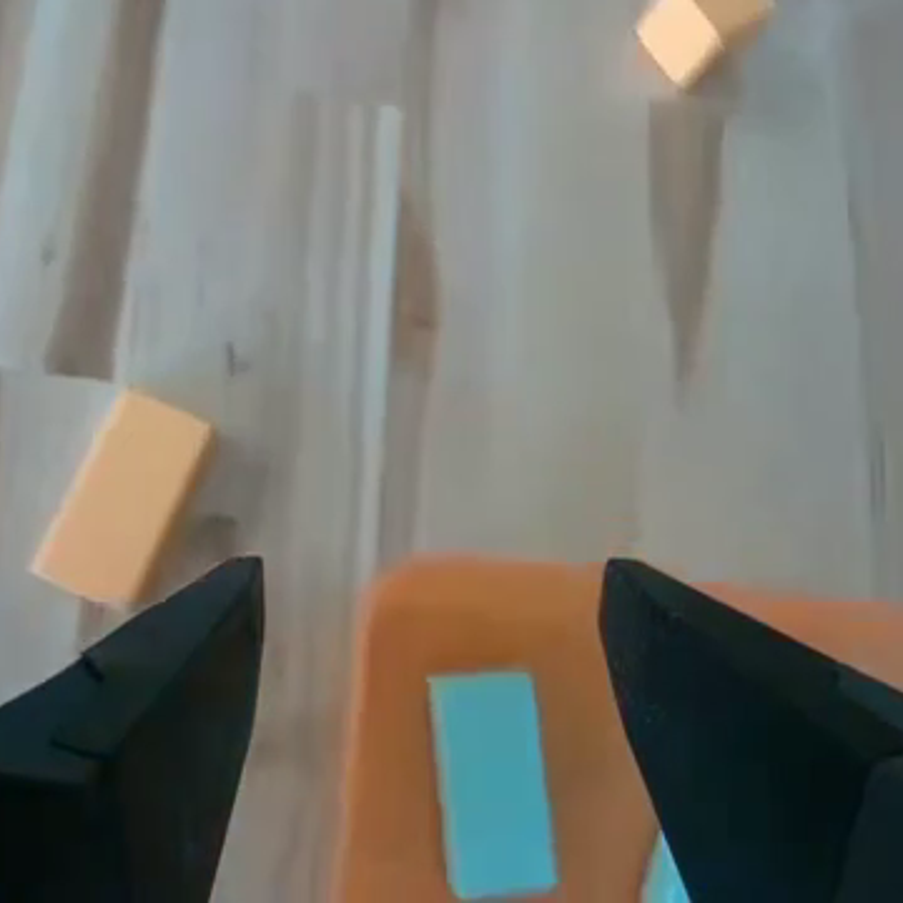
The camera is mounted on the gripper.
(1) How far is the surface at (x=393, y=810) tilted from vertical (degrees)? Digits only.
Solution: 89
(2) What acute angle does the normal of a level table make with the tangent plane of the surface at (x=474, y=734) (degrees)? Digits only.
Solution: 84
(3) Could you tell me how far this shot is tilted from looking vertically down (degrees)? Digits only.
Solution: 18
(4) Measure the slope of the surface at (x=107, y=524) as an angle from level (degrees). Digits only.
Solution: 1
